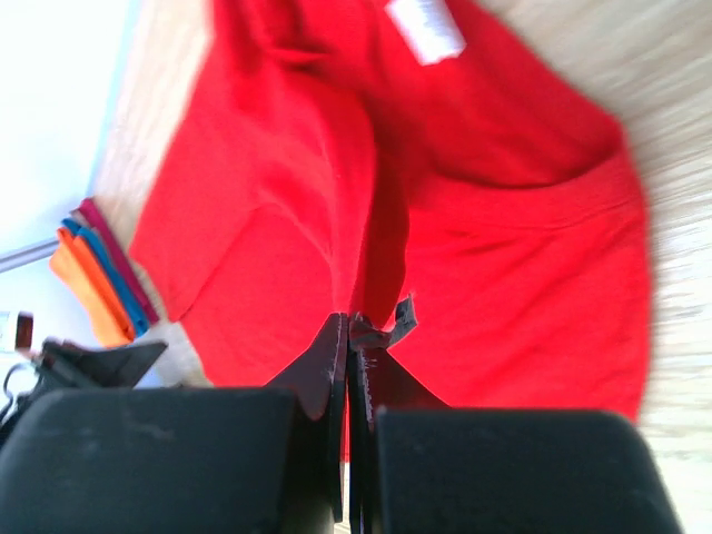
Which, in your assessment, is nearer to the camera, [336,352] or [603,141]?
[336,352]

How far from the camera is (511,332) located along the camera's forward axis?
23.8 cm

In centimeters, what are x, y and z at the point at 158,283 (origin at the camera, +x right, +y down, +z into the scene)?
(-28.8, 2.4, 62.8)

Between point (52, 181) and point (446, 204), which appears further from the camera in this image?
point (52, 181)

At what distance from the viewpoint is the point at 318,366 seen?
0.093m

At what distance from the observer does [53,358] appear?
47.8cm

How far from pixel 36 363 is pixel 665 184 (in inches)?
22.63

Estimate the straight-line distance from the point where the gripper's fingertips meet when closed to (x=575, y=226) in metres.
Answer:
0.109

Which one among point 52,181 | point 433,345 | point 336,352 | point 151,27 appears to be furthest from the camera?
point 52,181

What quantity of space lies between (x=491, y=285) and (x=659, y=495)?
212mm

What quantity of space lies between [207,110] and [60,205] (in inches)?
22.61

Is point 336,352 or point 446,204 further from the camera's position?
point 446,204

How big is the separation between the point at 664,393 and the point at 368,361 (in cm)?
17.4

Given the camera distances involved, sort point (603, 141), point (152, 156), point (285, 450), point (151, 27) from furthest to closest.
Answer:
1. point (152, 156)
2. point (151, 27)
3. point (603, 141)
4. point (285, 450)

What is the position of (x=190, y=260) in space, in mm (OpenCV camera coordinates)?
(-196, -7, 511)

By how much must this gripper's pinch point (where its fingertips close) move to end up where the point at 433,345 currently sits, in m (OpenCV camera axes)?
(0.053, 0.034, 0.138)

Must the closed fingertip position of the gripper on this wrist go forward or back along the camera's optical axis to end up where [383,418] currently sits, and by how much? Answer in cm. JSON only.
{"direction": "back", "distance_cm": 10.9}

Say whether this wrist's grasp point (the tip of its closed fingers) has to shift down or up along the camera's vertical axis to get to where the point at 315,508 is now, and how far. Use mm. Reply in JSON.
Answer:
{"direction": "down", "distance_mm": 17}

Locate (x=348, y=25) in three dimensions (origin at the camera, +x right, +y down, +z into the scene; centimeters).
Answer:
(-0.5, -12.3, 22.1)

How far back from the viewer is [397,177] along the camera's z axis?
0.237m

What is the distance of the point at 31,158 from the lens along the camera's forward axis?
569mm

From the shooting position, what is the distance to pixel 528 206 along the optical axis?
0.200 m

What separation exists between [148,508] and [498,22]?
0.665ft

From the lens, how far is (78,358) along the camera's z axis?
0.485 metres

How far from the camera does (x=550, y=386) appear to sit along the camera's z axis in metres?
0.234

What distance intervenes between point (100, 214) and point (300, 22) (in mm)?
608

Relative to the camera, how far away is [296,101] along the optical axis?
0.796ft
